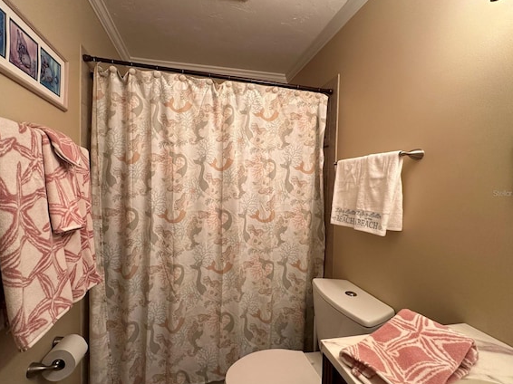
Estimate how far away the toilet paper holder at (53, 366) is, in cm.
84.2
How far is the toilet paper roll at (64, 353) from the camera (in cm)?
86.6
